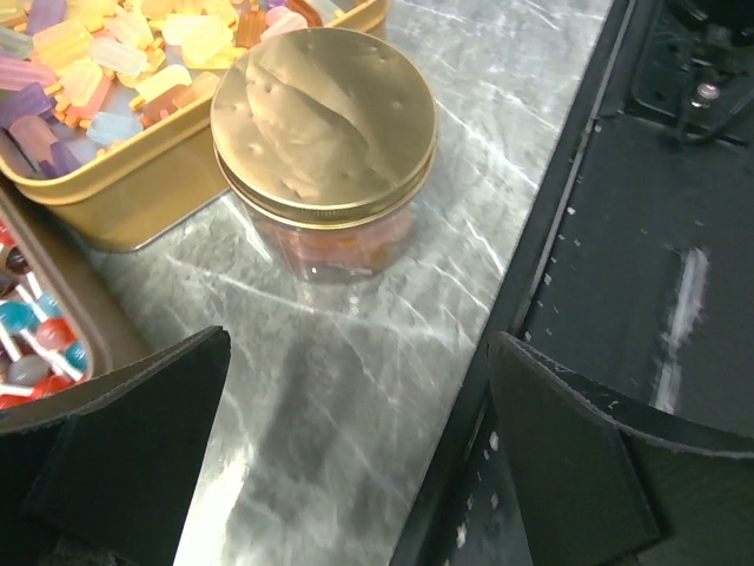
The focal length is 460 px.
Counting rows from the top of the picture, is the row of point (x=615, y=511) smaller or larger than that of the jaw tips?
Larger.
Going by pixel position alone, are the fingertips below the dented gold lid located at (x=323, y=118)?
Yes.
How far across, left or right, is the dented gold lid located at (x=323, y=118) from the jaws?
Left 14 mm.
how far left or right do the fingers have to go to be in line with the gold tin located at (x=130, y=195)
Left 99 mm.
